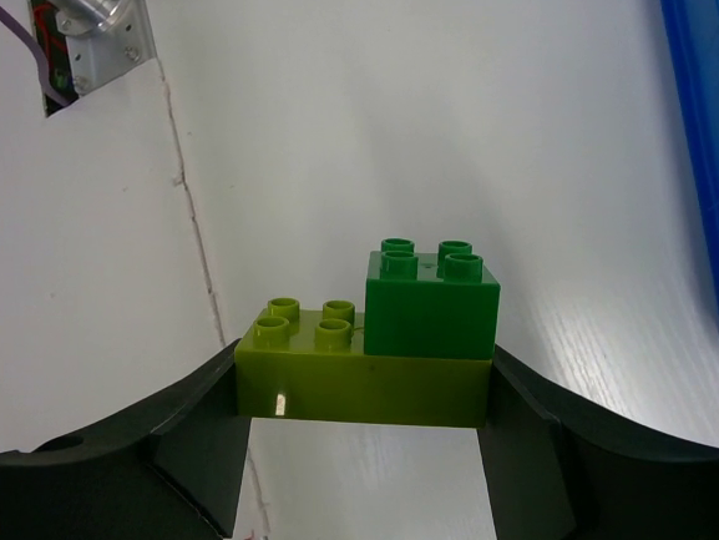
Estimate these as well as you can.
How much distance separates the camera from pixel x=506, y=420 in inches? Just the number.

4.3

quick check: pixel x=668, y=236 or pixel x=191, y=213 closer to cam?

pixel x=668, y=236

farther from camera: pixel x=395, y=444 or pixel x=62, y=423?

pixel x=62, y=423

